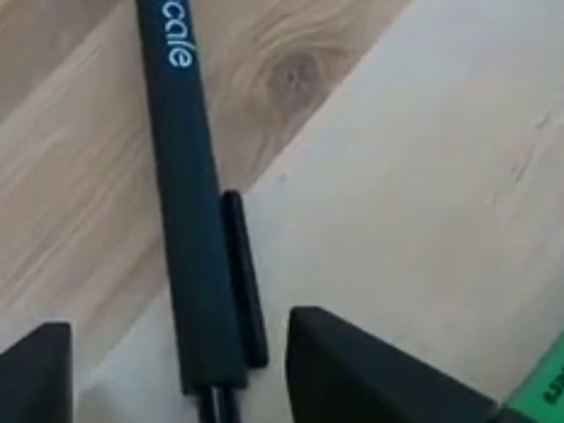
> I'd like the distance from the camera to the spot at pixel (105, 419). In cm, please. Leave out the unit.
11.9
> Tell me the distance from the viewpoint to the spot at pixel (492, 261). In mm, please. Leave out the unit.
137
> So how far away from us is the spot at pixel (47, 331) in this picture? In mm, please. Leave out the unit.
91
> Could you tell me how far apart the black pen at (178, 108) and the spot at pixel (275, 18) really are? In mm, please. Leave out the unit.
30
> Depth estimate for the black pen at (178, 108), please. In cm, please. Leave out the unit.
13.7
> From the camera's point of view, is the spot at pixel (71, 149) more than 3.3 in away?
yes
